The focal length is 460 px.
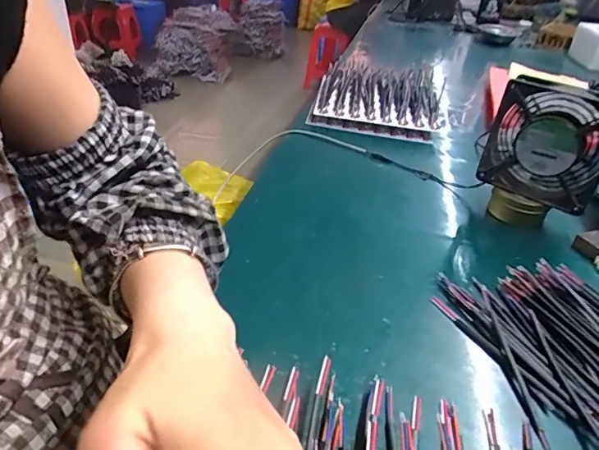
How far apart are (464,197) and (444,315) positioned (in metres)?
0.222

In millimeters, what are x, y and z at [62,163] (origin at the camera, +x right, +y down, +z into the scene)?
(-150, -39, 290)

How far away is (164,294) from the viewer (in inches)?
9.21

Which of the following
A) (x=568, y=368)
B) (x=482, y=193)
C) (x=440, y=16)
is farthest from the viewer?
(x=440, y=16)

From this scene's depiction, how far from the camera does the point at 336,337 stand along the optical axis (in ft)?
1.172

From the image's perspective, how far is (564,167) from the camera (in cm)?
47.5

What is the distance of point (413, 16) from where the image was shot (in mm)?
1735

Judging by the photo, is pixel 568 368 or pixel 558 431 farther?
pixel 568 368

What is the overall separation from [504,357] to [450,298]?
0.070 metres

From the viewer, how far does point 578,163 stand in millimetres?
496

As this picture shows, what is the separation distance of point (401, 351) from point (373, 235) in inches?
6.30

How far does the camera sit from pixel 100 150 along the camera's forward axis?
0.992ft

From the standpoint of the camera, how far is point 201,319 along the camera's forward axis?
22.8 centimetres

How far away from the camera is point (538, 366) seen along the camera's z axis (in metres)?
0.343

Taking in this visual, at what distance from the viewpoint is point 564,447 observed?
0.966 feet

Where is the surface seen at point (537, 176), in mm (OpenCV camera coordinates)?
(261, -53, 505)

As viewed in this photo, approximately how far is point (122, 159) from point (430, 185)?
402 mm

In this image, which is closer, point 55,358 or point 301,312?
point 55,358

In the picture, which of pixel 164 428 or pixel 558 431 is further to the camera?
pixel 558 431

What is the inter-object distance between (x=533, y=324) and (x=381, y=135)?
420mm

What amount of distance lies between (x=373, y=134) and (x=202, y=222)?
18.59 inches

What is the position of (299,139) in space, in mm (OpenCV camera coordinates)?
(1, -127, 681)

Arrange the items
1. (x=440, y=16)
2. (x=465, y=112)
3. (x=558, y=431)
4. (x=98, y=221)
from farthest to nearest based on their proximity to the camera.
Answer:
(x=440, y=16)
(x=465, y=112)
(x=558, y=431)
(x=98, y=221)
